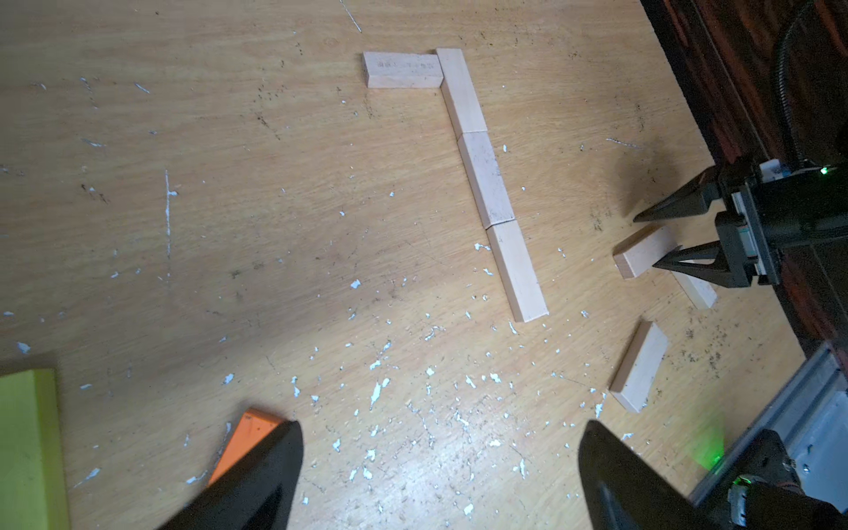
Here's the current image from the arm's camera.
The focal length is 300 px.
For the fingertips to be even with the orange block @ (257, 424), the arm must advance 65 mm.
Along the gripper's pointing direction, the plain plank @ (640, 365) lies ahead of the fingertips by 170 mm.
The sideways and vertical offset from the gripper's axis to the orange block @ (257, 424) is 113 mm left and 82 mm down.
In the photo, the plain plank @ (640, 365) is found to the right of the gripper.
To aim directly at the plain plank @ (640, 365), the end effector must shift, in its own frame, down.
